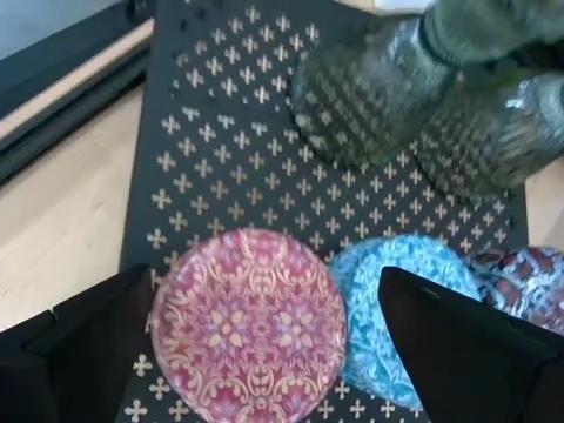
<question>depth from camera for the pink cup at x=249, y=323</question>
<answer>Approx. 4.5 inches</answer>
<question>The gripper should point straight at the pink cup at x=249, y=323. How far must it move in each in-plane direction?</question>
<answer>Left 0.2 inches / down 0.6 inches</answer>
